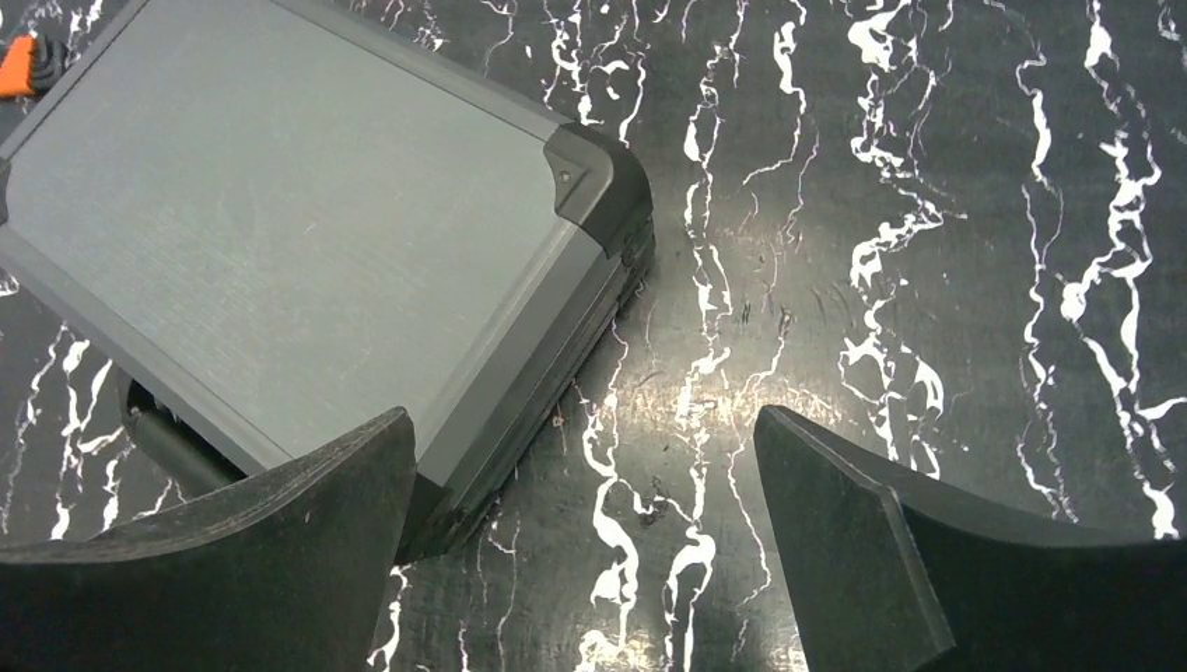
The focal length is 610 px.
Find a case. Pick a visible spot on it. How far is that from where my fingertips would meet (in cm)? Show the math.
Where the fingertips would meet: at (562, 414), depth: about 14.9 cm
Case: at (335, 238), depth: about 27.7 cm
Ahead = object depth - fingertip depth = 27.7 - 14.9 = 12.8 cm
Right of the fingertips: about -11.1 cm
Down from the fingertips: about -6.5 cm
Total distance = sqrt(ahead^2 + right^2 + down^2) = sqrt(12.8^2 + (-11.1)^2 + (-6.5)^2) = 18.1 cm
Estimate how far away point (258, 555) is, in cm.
7.8
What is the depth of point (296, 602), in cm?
8.8
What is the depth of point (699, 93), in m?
0.38
